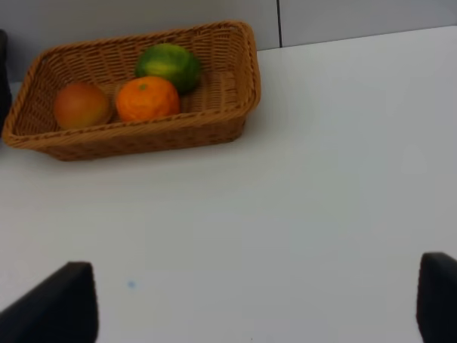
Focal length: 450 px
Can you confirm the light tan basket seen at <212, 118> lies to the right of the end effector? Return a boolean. false
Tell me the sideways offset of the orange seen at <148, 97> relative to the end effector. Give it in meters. 0.109 m left
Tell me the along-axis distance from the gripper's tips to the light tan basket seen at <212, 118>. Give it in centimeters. 35.9 cm
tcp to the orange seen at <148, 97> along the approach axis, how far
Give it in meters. 0.412 m
